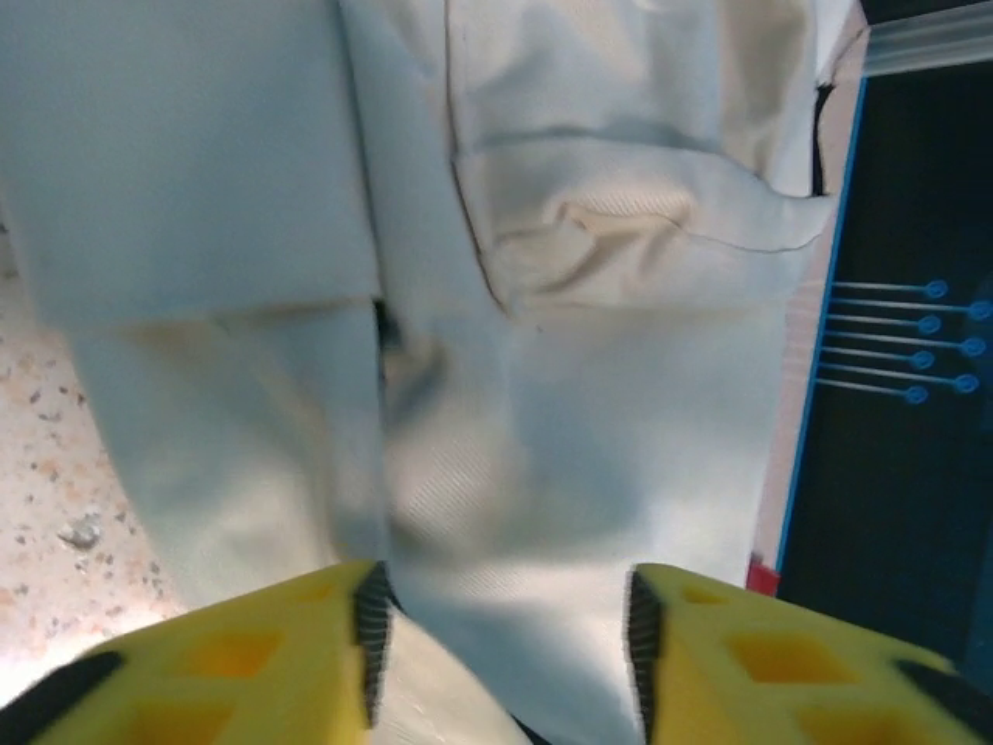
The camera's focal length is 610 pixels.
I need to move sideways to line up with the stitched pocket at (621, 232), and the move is 3 centimeters right.
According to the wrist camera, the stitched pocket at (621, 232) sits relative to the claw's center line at 4 centimeters up.
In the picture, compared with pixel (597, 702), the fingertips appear higher.
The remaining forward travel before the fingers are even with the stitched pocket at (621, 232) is 7 centimeters.
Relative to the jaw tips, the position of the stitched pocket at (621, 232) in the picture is higher.
